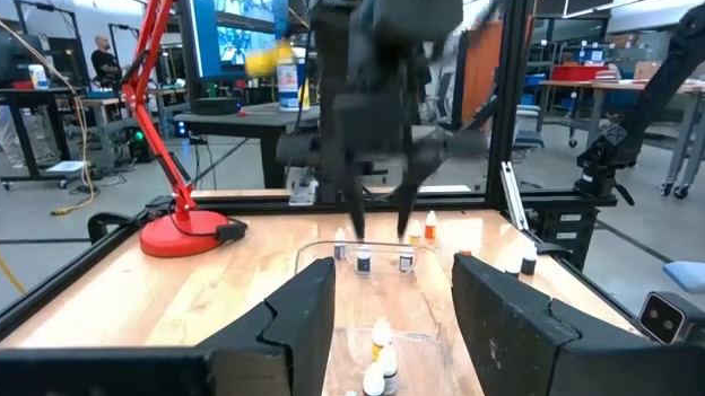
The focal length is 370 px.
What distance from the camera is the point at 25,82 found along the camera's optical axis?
10.834 ft

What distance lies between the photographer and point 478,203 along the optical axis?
77.4cm

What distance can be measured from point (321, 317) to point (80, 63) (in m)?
4.760

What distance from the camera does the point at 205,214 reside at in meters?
0.666

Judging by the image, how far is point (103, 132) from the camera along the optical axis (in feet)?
11.807

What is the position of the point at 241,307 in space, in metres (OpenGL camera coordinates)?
(-0.139, -0.137, -0.458)

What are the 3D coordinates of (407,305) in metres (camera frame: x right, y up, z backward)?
(0.069, -0.136, -0.461)

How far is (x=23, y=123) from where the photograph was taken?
10.942 ft

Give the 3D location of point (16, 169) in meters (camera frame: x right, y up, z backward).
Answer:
(-3.351, 0.282, -3.650)

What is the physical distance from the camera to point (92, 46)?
4.383 metres

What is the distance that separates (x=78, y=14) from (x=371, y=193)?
513.5cm

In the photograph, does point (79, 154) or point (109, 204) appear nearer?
point (109, 204)

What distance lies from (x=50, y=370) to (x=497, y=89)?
77.8 cm

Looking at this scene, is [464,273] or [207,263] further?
[207,263]

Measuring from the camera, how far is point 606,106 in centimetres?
356.4

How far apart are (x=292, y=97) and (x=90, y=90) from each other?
3.494 metres

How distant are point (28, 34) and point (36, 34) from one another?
0.253 feet

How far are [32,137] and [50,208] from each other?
1087 millimetres

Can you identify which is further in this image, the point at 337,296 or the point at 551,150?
the point at 551,150

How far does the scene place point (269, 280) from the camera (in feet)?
1.694

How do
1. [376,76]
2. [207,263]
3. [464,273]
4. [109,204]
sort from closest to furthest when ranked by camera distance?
[464,273]
[376,76]
[207,263]
[109,204]

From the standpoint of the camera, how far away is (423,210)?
0.769 meters

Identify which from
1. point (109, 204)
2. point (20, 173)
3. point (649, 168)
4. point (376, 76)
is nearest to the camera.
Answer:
point (376, 76)
